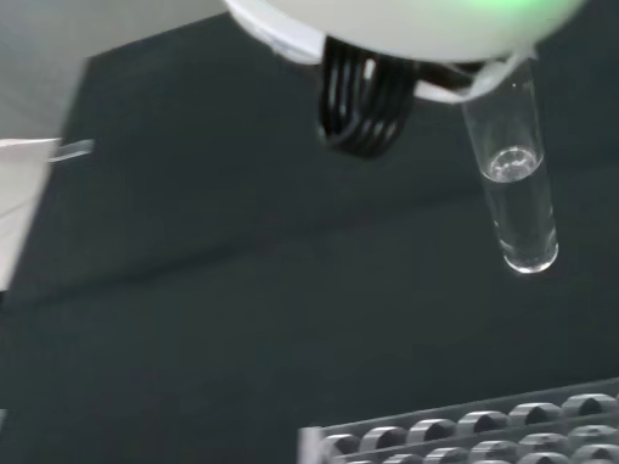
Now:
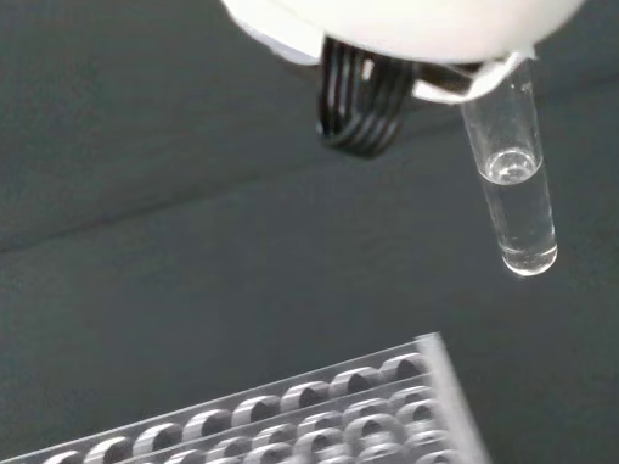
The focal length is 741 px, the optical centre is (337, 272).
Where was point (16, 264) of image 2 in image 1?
[336, 244]
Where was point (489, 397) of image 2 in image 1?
out of view
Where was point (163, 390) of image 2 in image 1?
[490, 374]
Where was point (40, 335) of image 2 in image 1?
[364, 311]
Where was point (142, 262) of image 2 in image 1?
[459, 247]
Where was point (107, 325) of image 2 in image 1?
[428, 307]
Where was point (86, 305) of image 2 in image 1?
[406, 286]
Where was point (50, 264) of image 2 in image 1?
[368, 245]
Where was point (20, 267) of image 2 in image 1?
[339, 246]
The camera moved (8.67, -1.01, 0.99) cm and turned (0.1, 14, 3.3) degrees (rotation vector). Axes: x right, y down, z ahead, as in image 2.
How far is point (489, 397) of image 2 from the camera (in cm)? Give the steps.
Match in image 1: out of view, so can't triangulate
Estimated depth ≈ 40.1 cm
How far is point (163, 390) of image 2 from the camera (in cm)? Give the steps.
Match in image 1: (490, 374)
Lens distortion: small
Without the rotation = (490, 374) rotated by (-0.1, -14, -3.3) degrees = (312, 370)
Shift in x = 312 − 163 = 149 px
Pixels from centre = 312 − 337 = -25 px
Depth = (focal length × move right − pixels from centre × move ahead) ÷ shift = (741 × 8.67 − (-25) × 0.99) ÷ 149 = (6424.47 − (-24.75)) ÷ 149 = 6449.22 ÷ 149 = 43.3 cm
